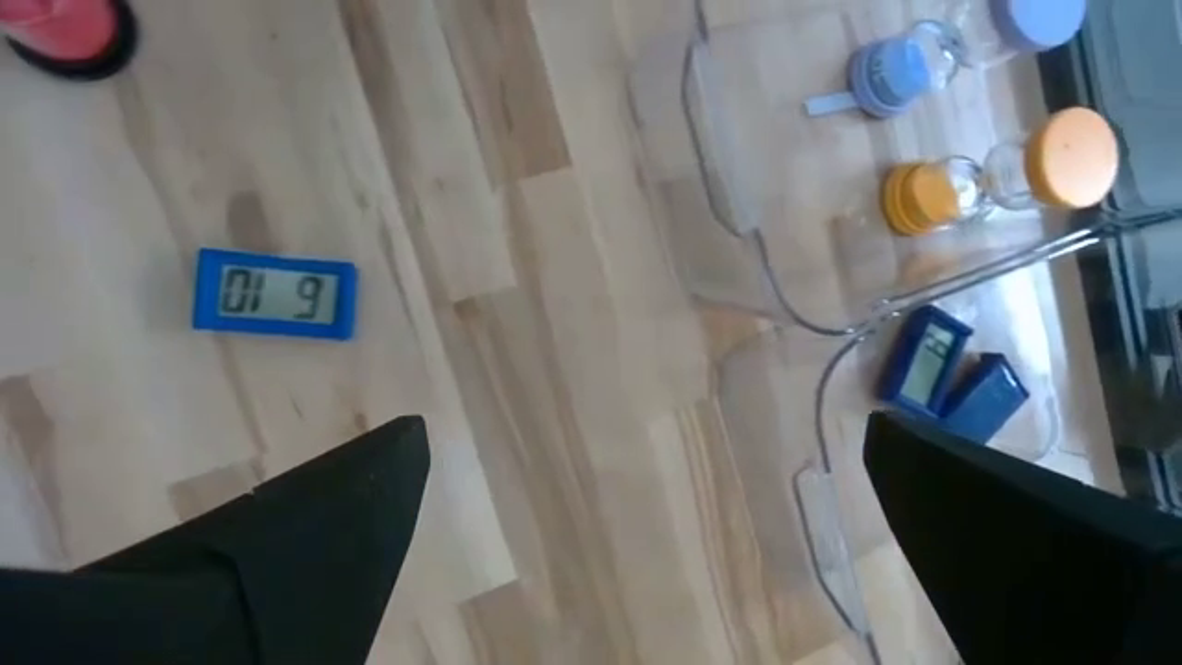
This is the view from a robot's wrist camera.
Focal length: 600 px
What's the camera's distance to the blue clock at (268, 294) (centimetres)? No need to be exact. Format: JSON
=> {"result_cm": 26}
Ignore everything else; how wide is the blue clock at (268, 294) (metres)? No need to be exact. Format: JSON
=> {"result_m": 0.03}
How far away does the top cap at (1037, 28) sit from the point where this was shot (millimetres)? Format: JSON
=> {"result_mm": 251}
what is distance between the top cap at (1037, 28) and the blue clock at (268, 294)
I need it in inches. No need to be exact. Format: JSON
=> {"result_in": 14}
